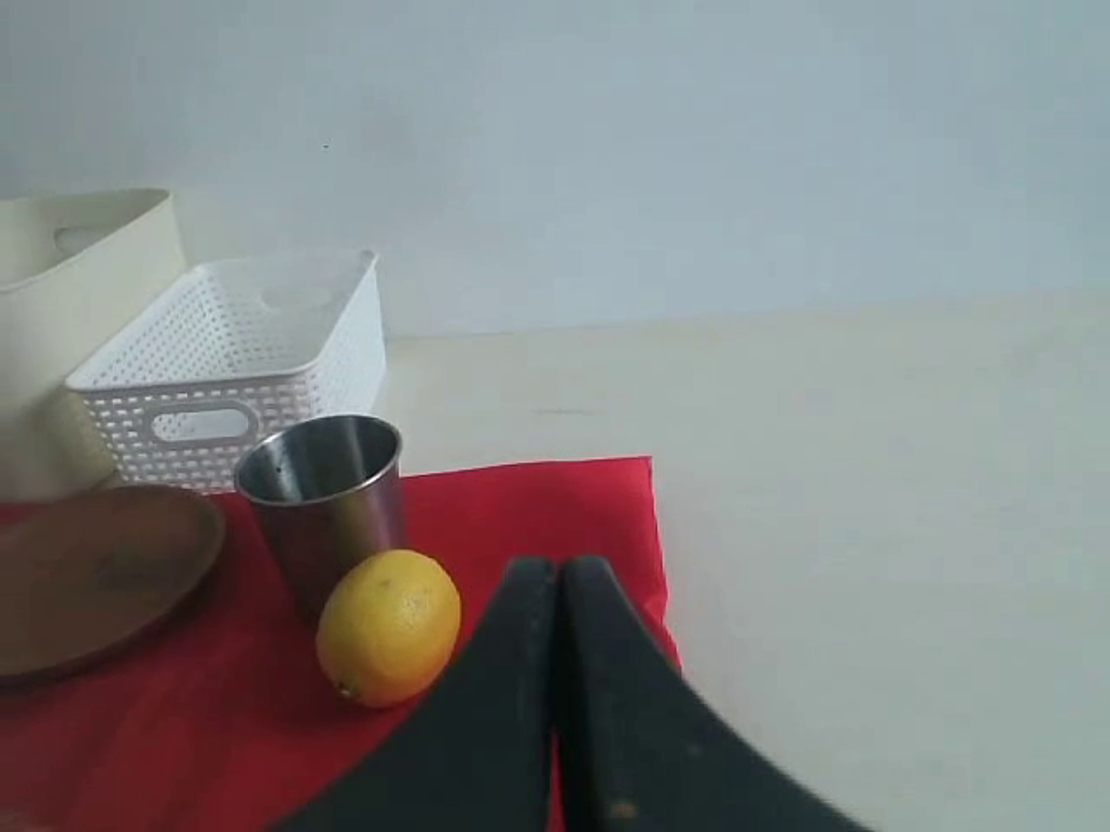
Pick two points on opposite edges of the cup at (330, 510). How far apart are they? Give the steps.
True size ≈ 6.4 cm
Opposite edges: (267, 543), (397, 477)
Apparent size = √((397 − 267)² + (543 − 477)²) = 146 px
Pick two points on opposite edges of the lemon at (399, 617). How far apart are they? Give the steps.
True size ≈ 6.1 cm
Opposite edges: (334, 683), (444, 573)
Apparent size = √((444 − 334)² + (683 − 573)²) = 156 px
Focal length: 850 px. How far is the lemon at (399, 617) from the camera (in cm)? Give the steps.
Depth = focal length × true size / apparent size = 850 × 6.1 / 156 = 33.2 cm
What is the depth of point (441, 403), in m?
0.610
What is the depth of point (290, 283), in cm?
66.9
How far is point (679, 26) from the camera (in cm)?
59.3
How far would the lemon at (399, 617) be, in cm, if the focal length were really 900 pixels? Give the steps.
Depth = focal length × true size / apparent size = 900 × 6.1 / 156 = 35.2 cm
